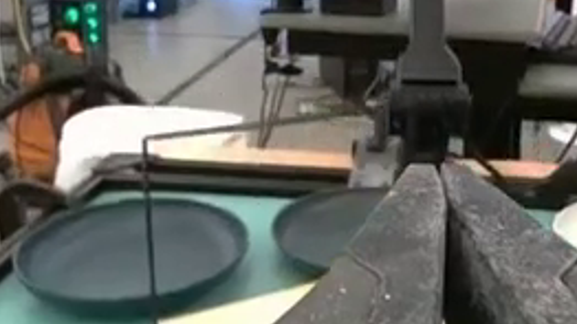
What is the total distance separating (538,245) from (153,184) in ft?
2.536

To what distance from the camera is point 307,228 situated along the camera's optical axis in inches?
28.21

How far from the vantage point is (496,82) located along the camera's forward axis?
1.058 metres

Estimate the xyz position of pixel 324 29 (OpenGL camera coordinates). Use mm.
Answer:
(59, 212, -1131)

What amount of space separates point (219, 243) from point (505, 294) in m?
0.618

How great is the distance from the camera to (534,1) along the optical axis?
1.365 m

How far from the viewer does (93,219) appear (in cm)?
72.1

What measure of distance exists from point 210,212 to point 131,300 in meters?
0.161

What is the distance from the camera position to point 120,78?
3031mm

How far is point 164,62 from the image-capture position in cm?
480.3

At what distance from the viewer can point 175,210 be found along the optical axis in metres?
0.733

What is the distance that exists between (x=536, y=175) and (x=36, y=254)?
0.547 meters

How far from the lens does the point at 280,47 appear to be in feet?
3.957

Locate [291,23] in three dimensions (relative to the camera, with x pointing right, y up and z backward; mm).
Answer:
(7, 226, -1153)

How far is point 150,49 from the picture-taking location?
202.36 inches

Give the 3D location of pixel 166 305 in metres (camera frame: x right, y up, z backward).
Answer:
(-0.093, -0.110, -0.590)

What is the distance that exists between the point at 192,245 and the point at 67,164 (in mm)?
1158
